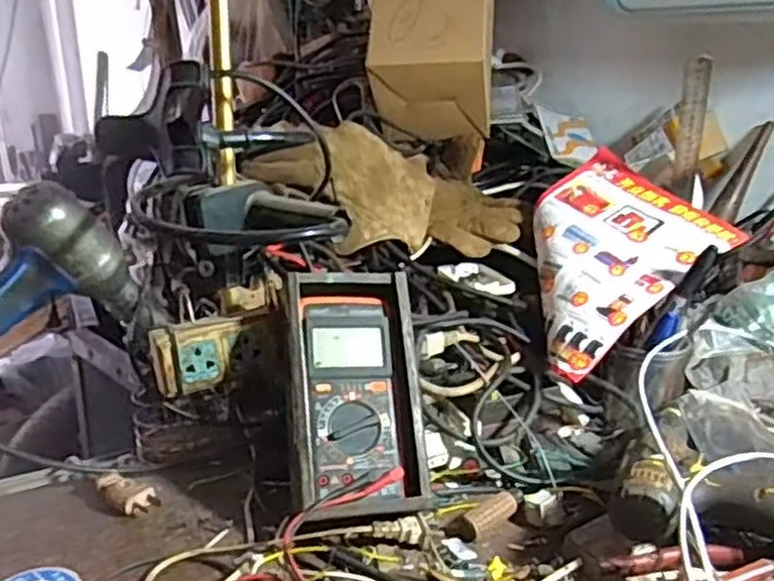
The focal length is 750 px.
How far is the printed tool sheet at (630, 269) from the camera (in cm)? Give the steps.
Endpoints: (556, 377), (737, 226)
Physical size: about 25.9 cm
Size in pixels = sqrt((737 - 556)^2 + (377 - 226)^2) = 236 px
Depth = focal length * physical size / size in pixels = 750 * 25.9 / 236 = 82.3 cm
